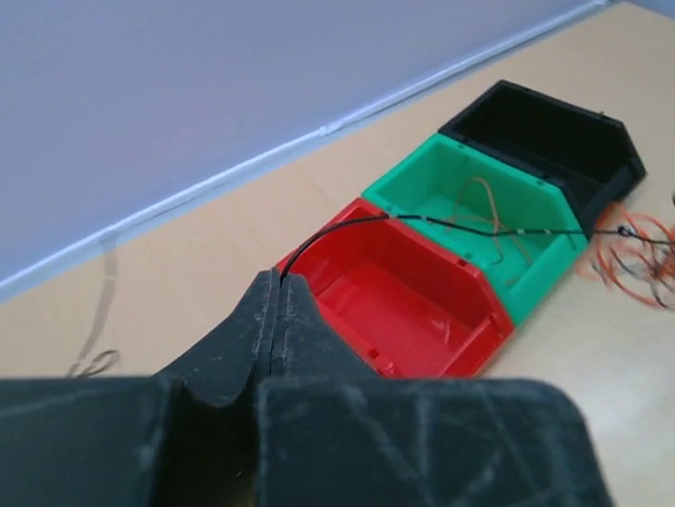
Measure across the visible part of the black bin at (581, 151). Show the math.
True size ≈ 17.9 cm
Opposite edges: (483, 94), (626, 194)
Apparent size = √((626 - 483)² + (194 - 94)²) = 174 px
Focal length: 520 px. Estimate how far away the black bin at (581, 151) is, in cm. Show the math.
Distance = focal length · true size / apparent size = 520 · 17.9 / 174 = 53.5 cm
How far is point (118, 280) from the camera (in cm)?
58.7
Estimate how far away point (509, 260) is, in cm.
52.1
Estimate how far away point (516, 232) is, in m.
0.535
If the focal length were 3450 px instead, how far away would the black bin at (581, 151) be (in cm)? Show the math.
Distance = focal length · true size / apparent size = 3450 · 17.9 / 174 = 354.9 cm
